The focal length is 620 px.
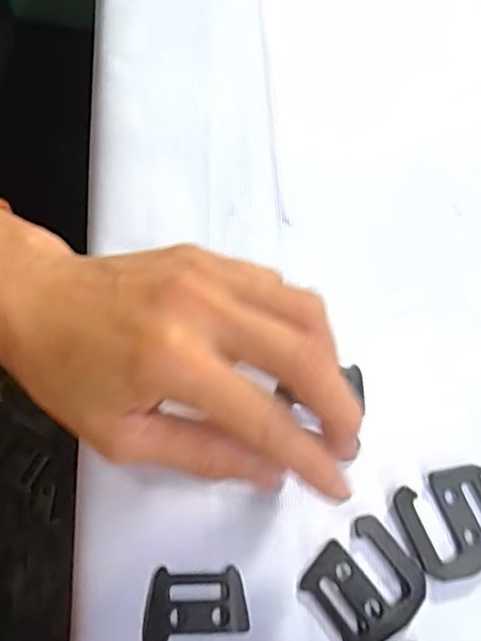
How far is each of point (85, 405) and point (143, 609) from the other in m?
0.09

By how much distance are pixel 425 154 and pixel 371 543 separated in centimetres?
18.8

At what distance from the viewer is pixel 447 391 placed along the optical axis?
0.28 meters

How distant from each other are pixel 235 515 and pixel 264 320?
9.3 cm

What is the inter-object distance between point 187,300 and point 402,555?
0.13 meters

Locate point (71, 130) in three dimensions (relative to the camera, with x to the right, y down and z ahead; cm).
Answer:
(-16.1, -18.1, 56.8)

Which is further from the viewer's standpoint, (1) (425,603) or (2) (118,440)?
(1) (425,603)

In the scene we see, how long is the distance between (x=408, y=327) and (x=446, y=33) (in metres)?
0.19

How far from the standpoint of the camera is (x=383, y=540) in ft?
0.84

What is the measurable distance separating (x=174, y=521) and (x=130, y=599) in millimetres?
32

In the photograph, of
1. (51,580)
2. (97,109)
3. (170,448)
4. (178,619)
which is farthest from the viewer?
(51,580)

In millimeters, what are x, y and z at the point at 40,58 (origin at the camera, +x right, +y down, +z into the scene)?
(-186, -243, 545)

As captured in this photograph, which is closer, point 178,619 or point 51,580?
point 178,619

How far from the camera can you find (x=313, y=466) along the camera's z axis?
0.21 meters

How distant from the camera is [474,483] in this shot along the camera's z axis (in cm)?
26.5

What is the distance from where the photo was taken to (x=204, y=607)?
24.1cm

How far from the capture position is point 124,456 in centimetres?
21.5

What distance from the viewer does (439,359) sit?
0.928 feet

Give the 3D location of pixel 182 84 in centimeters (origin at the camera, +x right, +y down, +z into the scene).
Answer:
(-3.1, -12.8, 32.7)

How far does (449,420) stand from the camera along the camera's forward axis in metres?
0.27

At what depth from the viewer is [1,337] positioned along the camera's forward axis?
22.2 cm

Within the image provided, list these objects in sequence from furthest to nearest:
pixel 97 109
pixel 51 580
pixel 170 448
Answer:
pixel 51 580, pixel 97 109, pixel 170 448

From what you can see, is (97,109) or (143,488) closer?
(143,488)
